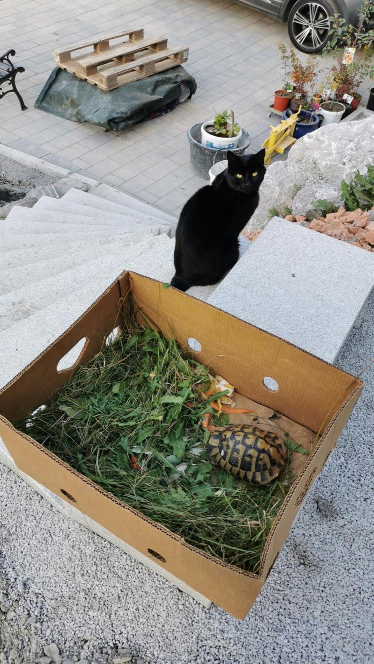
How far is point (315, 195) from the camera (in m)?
3.840
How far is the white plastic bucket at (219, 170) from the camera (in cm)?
516.4
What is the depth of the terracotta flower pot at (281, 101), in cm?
630.5
